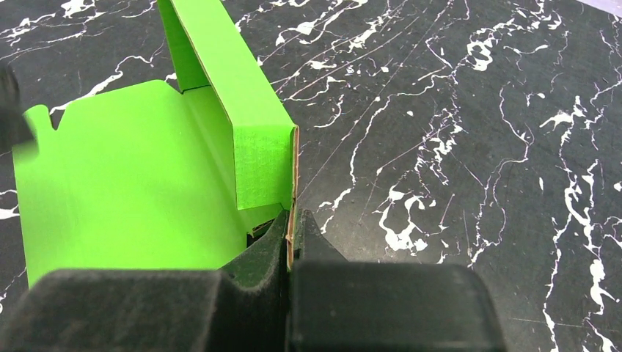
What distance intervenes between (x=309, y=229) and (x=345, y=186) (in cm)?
9.0

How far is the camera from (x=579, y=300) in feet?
0.587

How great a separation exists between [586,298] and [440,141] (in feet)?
0.409

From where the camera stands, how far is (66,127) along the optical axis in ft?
0.651

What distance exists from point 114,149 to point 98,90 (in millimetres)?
56

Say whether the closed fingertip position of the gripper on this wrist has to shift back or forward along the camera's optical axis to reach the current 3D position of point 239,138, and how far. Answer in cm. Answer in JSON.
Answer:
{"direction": "back", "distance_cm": 4.5}

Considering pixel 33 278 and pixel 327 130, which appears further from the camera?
pixel 327 130

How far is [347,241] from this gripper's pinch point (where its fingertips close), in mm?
47

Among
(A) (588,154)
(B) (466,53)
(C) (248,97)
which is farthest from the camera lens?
(B) (466,53)

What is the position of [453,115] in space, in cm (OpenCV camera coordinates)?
(10.9, -4.9, 24.3)

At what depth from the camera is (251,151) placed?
10.8 centimetres

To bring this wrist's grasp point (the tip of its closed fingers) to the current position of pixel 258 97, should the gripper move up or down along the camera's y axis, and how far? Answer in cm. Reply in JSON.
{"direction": "up", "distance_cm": 4.8}

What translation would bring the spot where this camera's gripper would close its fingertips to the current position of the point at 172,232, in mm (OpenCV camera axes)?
(-68, 11, 22)

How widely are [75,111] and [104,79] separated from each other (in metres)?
0.032

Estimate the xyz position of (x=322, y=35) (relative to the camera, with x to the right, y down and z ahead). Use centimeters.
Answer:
(0.9, -12.5, 27.5)

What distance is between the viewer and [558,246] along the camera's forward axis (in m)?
0.195

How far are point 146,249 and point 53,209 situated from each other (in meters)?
0.057

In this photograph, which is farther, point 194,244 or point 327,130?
point 327,130

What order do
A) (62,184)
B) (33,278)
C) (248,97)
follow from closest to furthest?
(248,97) → (33,278) → (62,184)

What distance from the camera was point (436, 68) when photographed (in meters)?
0.270

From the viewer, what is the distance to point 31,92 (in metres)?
0.211

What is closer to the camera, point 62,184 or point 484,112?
point 62,184

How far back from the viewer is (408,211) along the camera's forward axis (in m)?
0.196

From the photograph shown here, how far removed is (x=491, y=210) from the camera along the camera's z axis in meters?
0.203

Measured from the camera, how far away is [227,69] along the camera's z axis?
122 millimetres

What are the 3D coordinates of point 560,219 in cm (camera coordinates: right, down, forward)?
(16.3, 2.6, 20.5)

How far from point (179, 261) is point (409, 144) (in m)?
0.164
